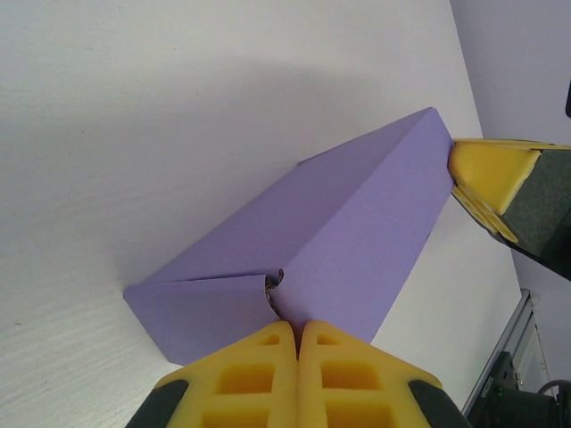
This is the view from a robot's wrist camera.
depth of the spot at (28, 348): 0.121 m
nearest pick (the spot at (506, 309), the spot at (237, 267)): the spot at (237, 267)
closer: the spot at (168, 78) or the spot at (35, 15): the spot at (35, 15)
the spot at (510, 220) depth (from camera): 0.159 m
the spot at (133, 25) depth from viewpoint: 0.168 m
